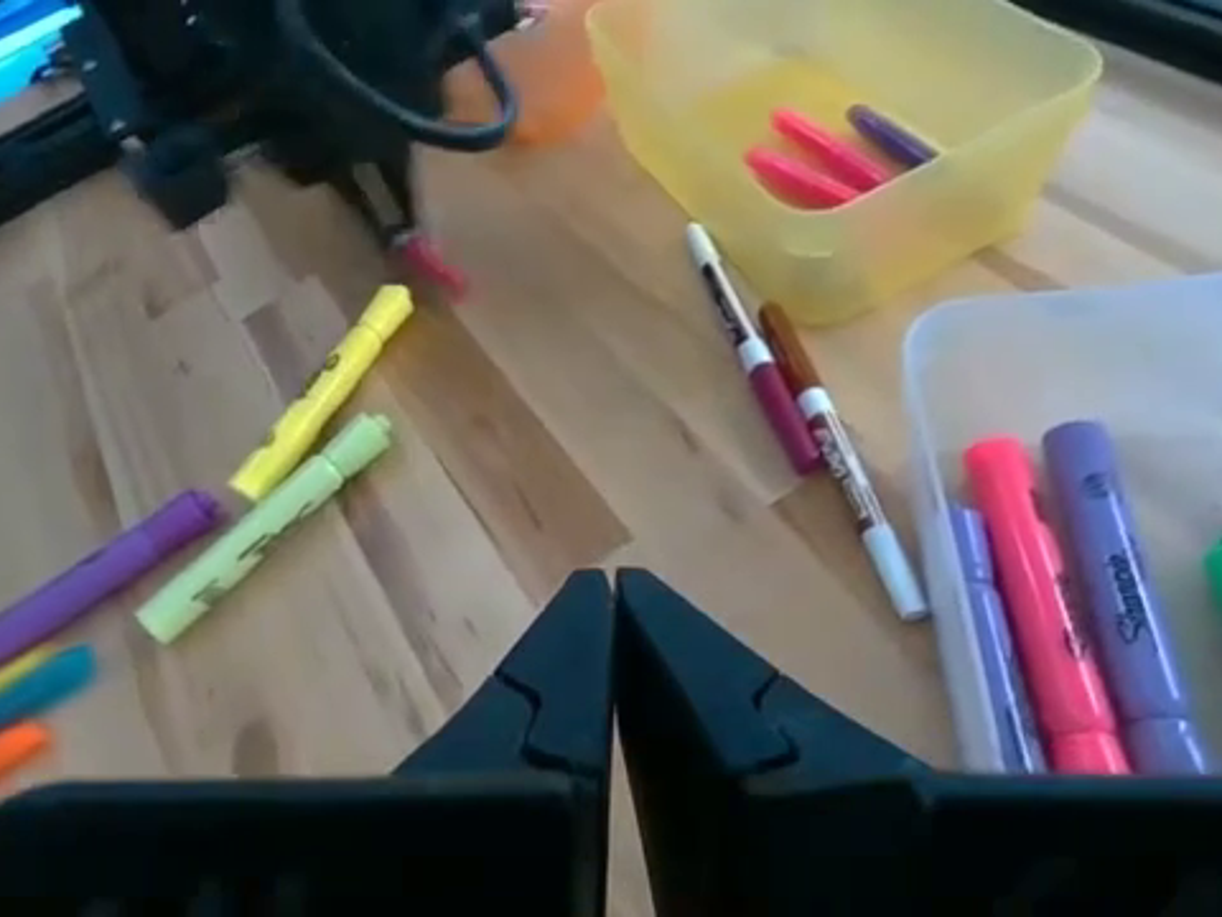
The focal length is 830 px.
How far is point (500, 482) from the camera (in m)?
0.324
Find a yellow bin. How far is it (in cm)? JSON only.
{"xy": [963, 67], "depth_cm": 34.1}
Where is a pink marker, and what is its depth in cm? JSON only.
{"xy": [826, 149], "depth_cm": 36.7}
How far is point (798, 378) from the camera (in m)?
0.305
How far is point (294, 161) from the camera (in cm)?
35.3
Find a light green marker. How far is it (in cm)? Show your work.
Pixel: (232, 556)
Edges: (148, 631), (386, 419)
Size in the image = √((386 - 148)² + (631 - 419)²) = 319 px
True size ≈ 12.0 cm
Depth = focal length · true size / size in the image = 830 · 12.0 / 319 = 31.2 cm
